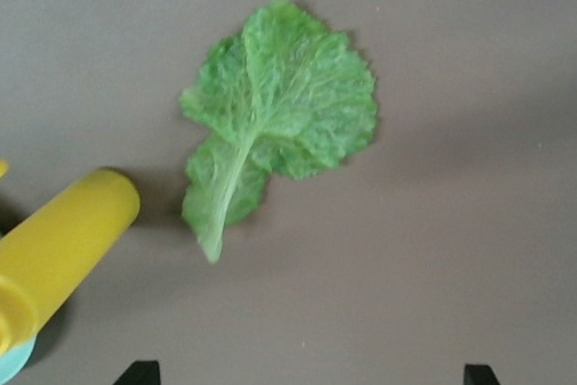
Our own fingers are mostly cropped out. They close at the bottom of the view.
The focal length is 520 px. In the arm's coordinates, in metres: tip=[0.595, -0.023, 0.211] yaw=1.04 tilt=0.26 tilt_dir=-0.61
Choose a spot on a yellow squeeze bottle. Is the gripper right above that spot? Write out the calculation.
Yellow squeeze bottle: at (33, 265)
Spot straight below the gripper: (337, 168)
Gap right in the image ≈ -0.152 m
Gap up in the image ≈ -0.015 m
Image right, in the arm's axes = (cos(yaw), sin(yaw)) = (cos(1.04), sin(1.04)) = (0.506, 0.862)
Image up, in the arm's axes = (-sin(yaw), cos(yaw)) = (-0.862, 0.506)
Move = gap right * image right + gap up * image up = -0.152 * (0.506, 0.862) + (-0.015) * (-0.862, 0.506) = (-0.064, -0.139) m
Goal = tip + move = (0.595, -0.023) + (-0.064, -0.139) = (0.531, -0.162) m
Distance to move = sqrt((-0.064)^2 + (-0.139)^2) = 0.153 m
Lined up (within 0.02 m)? 0.153 >= 0.02, so no
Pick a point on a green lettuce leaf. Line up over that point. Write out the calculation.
Green lettuce leaf: at (281, 112)
Spot straight below the gripper: (337, 168)
Gap right in the image ≈ -0.035 m
Gap up in the image ≈ 0.041 m
Image right, in the arm's axes = (cos(yaw), sin(yaw)) = (cos(1.04), sin(1.04)) = (0.506, 0.862)
Image up, in the arm's axes = (-sin(yaw), cos(yaw)) = (-0.862, 0.506)
Move = gap right * image right + gap up * image up = -0.035 * (0.506, 0.862) + 0.041 * (-0.862, 0.506) = (-0.053, -0.009) m
Goal = tip + move = (0.595, -0.023) + (-0.053, -0.009) = (0.542, -0.032) m
Distance to move = sqrt((-0.053)^2 + (-0.009)^2) = 0.054 m
Lined up before moving (within 0.02 m)? 0.054 >= 0.02, so no
